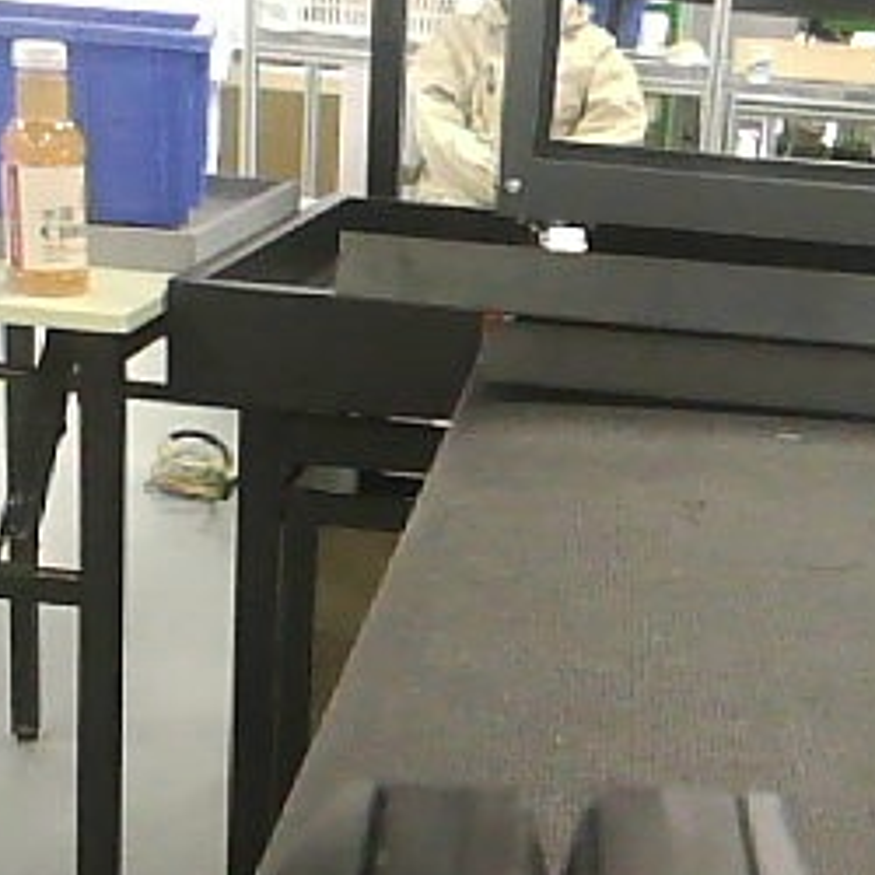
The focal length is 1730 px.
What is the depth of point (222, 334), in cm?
122.9
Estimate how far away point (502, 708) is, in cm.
59.2
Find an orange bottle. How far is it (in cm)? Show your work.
Position in the image: (43, 148)
Opposite edges: (40, 39), (47, 291)
Span in pixels = sqrt((47 - 40)^2 + (291 - 39)^2) = 252 px
Physical span ≈ 18.6 cm
Depth = focal length * physical span / span in pixels = 1730 * 18.6 / 252 = 127.7 cm
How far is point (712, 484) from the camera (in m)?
0.858
